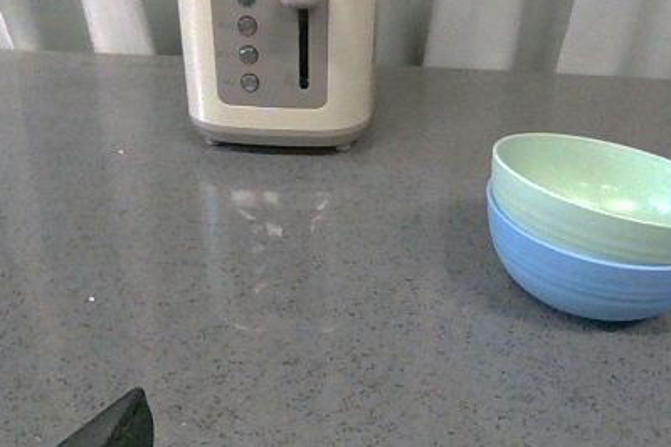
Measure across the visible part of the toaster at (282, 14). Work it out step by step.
Actual span: about 14.6 cm
Edge pixels: (179, 11), (375, 18)
Span in the image = sqrt((375 - 179)^2 + (18 - 11)^2) = 196 px
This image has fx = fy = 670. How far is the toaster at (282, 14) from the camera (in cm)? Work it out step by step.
Distance = focal length * actual span / span in the image = 670 * 14.6 / 196 = 49.9 cm
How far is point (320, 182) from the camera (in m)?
0.52
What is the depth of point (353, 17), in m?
0.49
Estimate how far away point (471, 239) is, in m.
0.45
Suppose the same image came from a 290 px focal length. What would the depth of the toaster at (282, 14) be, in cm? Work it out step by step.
Distance = focal length * actual span / span in the image = 290 * 14.6 / 196 = 21.6 cm
